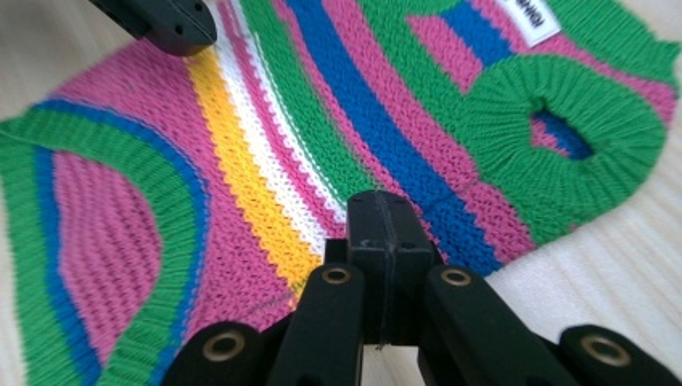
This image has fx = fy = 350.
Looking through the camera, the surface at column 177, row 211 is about 6 in away.
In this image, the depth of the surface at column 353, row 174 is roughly 5 in.
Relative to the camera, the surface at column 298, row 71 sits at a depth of 6 in.
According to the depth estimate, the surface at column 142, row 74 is 6 in from the camera.
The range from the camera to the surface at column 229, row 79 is 6 in.
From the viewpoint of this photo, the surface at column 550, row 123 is 5 in away.
